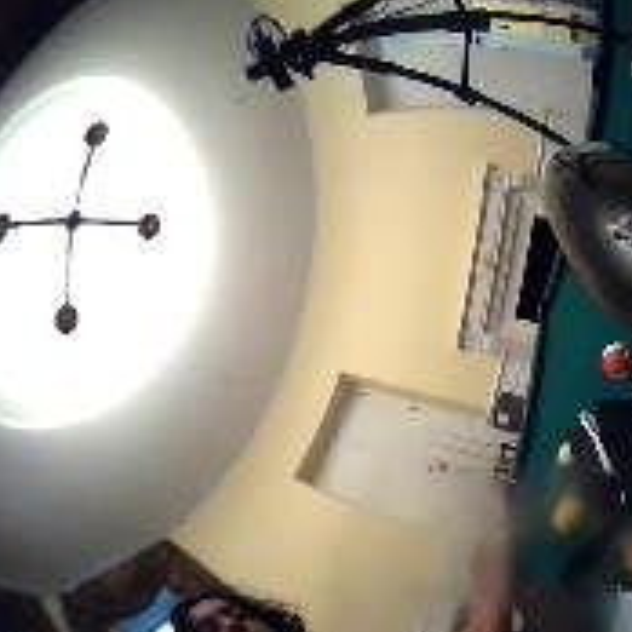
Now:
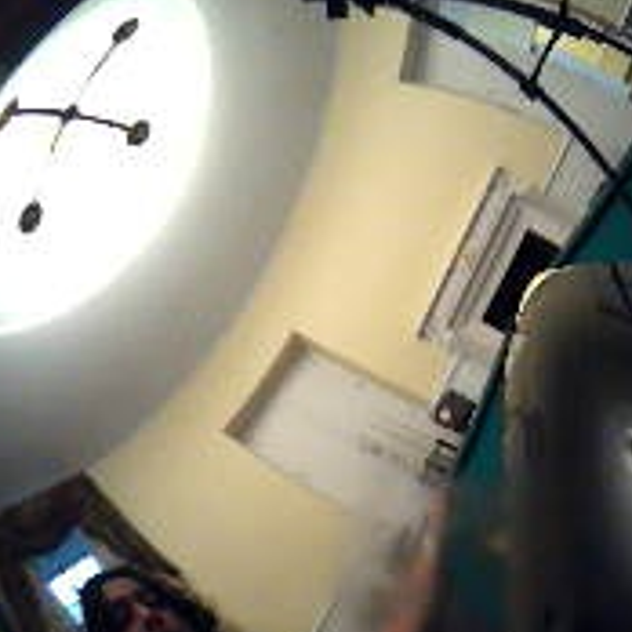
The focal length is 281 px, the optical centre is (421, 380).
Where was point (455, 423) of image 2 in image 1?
[513, 424]
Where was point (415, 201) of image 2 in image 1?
[420, 222]
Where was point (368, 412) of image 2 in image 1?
[427, 432]
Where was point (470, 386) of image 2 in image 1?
[519, 384]
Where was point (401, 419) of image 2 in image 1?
[460, 432]
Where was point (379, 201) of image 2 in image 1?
[387, 232]
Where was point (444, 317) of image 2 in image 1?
[479, 324]
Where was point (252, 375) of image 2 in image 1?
[311, 422]
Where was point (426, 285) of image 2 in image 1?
[453, 297]
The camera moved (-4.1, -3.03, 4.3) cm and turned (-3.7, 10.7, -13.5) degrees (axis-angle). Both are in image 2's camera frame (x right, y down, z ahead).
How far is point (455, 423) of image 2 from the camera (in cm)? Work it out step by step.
Same point in image 1: (513, 424)
Lens distortion: small
Without the rotation = (513, 424) rotated by (3.7, -10.7, 13.5) degrees = (448, 418)
Disparity in x = 448 − 455 = -7 px, too small to triangulate
Depth ≈ 298.9 cm
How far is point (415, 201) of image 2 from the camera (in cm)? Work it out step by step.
Same point in image 1: (420, 222)
Lens distortion: too large to triangulate
Depth ≈ 285.7 cm
